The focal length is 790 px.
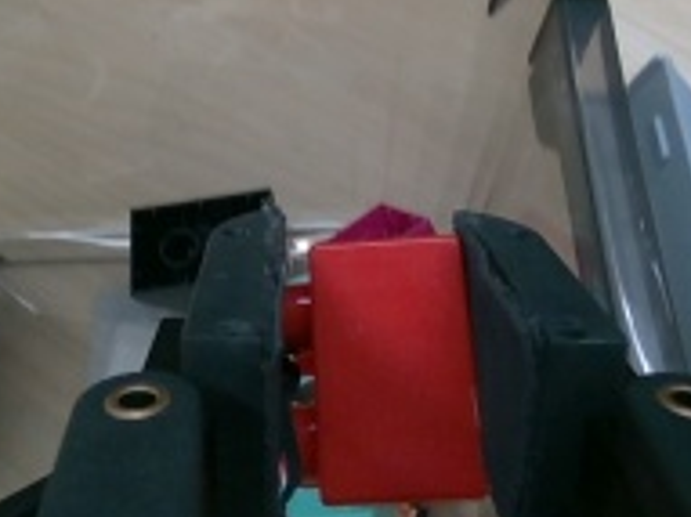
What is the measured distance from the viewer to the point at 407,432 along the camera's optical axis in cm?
9.6

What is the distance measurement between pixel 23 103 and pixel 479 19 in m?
0.205

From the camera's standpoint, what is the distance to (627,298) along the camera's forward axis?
0.432ft

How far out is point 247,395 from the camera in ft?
0.255

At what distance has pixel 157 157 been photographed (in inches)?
11.76

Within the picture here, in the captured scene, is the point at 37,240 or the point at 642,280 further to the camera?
the point at 37,240

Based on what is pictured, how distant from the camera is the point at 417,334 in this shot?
0.325 feet

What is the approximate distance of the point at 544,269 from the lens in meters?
0.091

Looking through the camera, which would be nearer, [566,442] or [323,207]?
[566,442]

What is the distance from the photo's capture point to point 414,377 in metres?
0.097

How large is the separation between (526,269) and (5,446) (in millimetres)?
217

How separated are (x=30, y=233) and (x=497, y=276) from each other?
0.773 ft

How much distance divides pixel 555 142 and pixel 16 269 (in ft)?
0.663

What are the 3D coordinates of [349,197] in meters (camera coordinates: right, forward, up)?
(0.001, 0.287, 0.023)

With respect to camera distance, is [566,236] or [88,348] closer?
[566,236]

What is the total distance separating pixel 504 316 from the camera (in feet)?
0.276

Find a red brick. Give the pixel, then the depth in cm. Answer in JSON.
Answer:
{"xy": [399, 366], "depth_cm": 9.8}

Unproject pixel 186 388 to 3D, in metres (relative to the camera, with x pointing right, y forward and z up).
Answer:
(-0.015, 0.075, -0.012)
